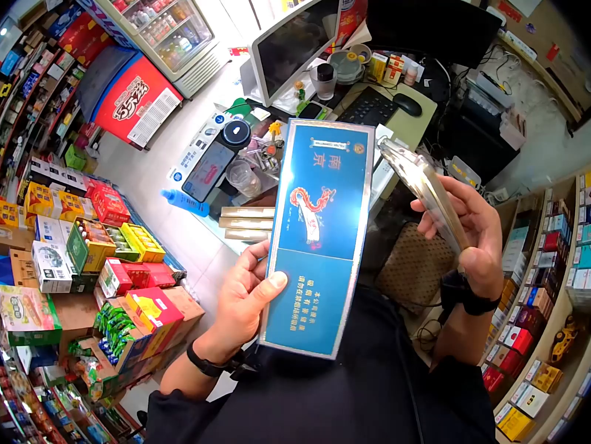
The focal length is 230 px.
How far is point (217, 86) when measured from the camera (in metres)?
1.905

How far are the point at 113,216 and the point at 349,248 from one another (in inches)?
74.70

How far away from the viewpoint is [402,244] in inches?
41.01

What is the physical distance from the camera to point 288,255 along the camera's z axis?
0.247m

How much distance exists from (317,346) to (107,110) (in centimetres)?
201.3

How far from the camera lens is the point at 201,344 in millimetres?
257

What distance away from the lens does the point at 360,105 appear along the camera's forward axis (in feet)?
2.144

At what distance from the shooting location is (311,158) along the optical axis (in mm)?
243

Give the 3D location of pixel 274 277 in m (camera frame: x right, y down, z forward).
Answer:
(-0.022, 0.061, 0.244)

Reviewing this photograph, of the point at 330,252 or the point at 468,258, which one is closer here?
the point at 468,258

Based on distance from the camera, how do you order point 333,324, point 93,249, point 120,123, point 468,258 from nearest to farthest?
1. point 468,258
2. point 333,324
3. point 93,249
4. point 120,123

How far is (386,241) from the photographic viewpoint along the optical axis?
1.631m

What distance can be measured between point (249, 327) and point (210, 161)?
437 mm

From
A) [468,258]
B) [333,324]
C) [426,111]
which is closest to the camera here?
[468,258]

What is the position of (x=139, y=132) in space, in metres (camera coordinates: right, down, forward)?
(-1.446, -0.840, 1.643)

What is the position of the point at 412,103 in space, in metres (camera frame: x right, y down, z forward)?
(0.423, -0.417, 0.650)

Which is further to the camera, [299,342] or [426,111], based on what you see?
[426,111]

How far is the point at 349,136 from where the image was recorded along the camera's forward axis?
0.235 meters

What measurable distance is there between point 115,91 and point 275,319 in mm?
1941

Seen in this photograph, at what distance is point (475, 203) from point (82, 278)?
5.035ft

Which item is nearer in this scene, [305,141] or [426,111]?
[305,141]

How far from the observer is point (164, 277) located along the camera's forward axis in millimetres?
1357

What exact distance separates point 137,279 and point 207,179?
41.39 inches
